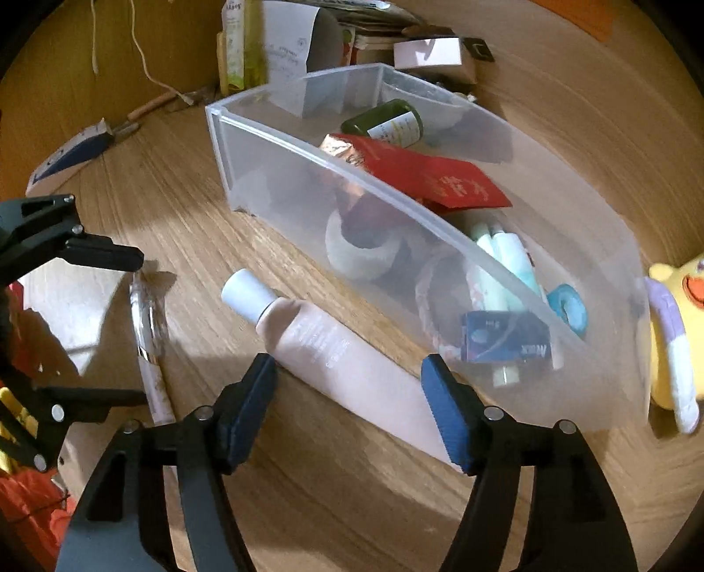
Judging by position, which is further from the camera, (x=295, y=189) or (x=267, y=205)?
(x=267, y=205)

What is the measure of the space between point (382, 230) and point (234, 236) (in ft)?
0.35

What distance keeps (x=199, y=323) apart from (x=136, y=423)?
7.6cm

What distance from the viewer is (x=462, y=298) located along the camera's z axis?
3.55 inches

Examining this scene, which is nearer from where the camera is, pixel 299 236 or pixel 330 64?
pixel 299 236

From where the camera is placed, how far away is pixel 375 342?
136 millimetres

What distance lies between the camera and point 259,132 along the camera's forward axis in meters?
0.09

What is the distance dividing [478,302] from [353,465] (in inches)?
3.44

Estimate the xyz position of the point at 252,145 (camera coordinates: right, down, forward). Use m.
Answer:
(-0.042, -0.065, 0.103)

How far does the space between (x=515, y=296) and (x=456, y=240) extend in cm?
2.5

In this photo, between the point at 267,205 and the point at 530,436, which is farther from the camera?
the point at 267,205

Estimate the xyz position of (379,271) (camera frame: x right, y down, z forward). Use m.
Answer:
(0.014, -0.009, 0.115)

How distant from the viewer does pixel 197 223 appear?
161 millimetres

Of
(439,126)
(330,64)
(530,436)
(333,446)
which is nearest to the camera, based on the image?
(530,436)

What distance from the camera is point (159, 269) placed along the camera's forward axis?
0.14 metres

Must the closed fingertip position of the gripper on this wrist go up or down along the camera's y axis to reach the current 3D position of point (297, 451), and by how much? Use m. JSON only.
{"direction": "down", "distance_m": 0.034}

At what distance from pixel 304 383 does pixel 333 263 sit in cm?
6.2

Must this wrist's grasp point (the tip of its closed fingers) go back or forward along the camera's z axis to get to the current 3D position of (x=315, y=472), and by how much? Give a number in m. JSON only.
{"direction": "back", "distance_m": 0.029}

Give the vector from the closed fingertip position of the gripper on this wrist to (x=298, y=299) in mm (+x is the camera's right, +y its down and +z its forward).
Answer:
(-27, -32, 13)

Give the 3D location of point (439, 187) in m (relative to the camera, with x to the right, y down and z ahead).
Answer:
(0.053, -0.060, 0.143)

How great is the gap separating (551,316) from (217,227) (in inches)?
7.23

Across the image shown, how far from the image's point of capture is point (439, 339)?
0.395 ft

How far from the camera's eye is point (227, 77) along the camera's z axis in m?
0.24

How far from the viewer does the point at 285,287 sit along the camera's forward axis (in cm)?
14.5

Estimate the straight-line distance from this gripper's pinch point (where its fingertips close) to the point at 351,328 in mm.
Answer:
20

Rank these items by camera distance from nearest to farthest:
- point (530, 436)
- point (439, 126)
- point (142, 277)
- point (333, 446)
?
point (530, 436) → point (333, 446) → point (142, 277) → point (439, 126)

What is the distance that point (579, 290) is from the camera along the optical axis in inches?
6.66
